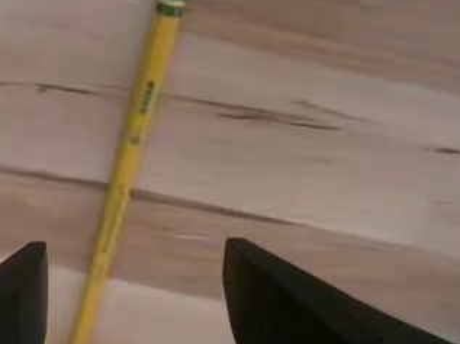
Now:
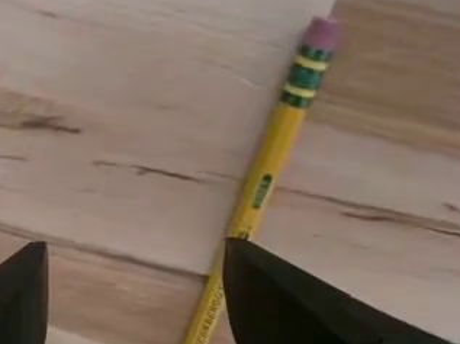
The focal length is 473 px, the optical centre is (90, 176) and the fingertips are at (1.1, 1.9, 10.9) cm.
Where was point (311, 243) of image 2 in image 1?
[192, 142]
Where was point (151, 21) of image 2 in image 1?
out of view
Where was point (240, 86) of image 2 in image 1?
[121, 1]
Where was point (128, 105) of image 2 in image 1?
[23, 25]
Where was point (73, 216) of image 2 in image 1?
out of view
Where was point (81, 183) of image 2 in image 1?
out of view
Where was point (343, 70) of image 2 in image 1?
out of view
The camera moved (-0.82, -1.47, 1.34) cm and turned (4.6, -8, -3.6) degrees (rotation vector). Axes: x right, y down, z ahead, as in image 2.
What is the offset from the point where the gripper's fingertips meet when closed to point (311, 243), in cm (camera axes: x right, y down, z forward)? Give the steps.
Match in image 1: (192, 142)
Lens distortion: small
With the camera's turn undone = (192, 142) rotated by (-4.6, 8, 3.6) degrees = (264, 188)
Shift in y = 188 − 243 = -55 px
Pixels from centre = 188 − 176 = 12 px
Depth = (focal length × move down − pixels from centre × move ahead) / shift = (473 × (-1.47) − 12 × 1.34) / (-55) = (-695.31 − 16.08) / (-55) = -711.39 / (-55) = 12.9 cm
Right of the camera = (x − centre x) × depth / focal length = (311 − 90) × 12.9 / 473 = 6.0 cm
Down from the camera = (y − centre y) × depth / focal length = (243 − 176) × 12.9 / 473 = 1.8 cm
From the fingertips = (right, down, depth) − fingertips = (6.0, 1.8, 12.9) − (1.1, 1.9, 10.9) = (4.9, -0.1, 2.0) cm
Between the fingers? no
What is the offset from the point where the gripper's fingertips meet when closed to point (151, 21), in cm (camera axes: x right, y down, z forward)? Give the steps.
Match in image 1: out of view, so can't triangulate
Depth ≈ 12.1 cm
Right of the camera = (x − centre x) × depth / focal length = (151 − 90) × 12.1 / 473 = 1.6 cm
Down from the camera = (y − centre y) × depth / focal length = (21 − 176) × 12.1 / 473 = -4.0 cm
From the fingertips = (right, down, depth) − fingertips = (1.6, -4.0, 12.1) − (1.1, 1.9, 10.9) = (0.5, -5.9, 1.2) cm
Between the fingers? no
